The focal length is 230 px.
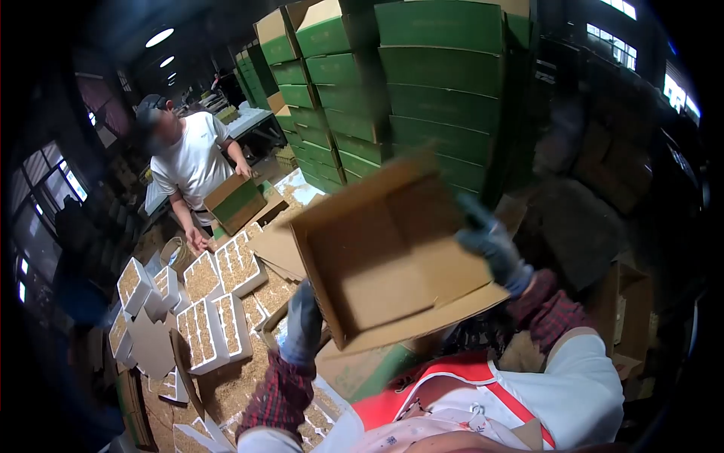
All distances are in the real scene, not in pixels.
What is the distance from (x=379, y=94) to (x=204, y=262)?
0.98 m

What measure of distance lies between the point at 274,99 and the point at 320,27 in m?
0.55

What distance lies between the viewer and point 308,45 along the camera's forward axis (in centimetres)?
47.7

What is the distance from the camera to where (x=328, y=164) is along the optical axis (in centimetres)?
87.8

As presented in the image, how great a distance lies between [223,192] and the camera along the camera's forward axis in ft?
3.43

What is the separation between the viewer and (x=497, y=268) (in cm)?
28.5

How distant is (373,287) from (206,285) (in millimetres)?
833

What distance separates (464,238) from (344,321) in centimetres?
22.2

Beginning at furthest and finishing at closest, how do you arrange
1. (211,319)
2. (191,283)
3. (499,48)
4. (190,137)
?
(190,137) > (191,283) > (211,319) > (499,48)

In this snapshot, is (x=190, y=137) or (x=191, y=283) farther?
(x=190, y=137)

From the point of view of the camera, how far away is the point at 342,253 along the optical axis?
0.36 meters

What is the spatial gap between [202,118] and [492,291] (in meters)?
1.43

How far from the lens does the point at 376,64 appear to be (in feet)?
1.39

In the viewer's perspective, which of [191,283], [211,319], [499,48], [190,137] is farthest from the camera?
[190,137]

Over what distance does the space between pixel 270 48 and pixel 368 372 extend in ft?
3.48

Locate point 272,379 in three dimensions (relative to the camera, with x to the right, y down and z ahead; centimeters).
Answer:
(-14.6, 25.5, 28.5)

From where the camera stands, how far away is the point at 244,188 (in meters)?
1.04

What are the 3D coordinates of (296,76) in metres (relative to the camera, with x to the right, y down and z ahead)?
(-0.211, -0.451, 0.606)

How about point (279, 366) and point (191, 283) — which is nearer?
point (279, 366)

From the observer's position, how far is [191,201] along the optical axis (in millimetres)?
1066

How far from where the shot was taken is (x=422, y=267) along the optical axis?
32.6 cm

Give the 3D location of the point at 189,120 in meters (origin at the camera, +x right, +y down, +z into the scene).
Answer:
(-0.938, -0.532, 0.900)
